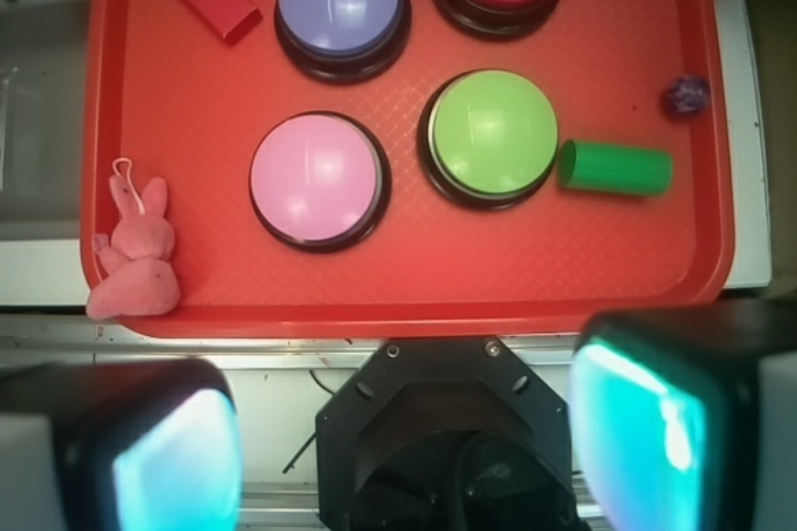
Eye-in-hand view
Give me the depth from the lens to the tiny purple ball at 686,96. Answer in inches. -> 10.8
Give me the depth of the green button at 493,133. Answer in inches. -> 10.1
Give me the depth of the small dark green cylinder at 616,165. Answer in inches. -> 10.4
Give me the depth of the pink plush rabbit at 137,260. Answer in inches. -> 10.3
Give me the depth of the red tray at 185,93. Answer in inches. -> 11.5
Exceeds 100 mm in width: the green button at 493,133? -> no
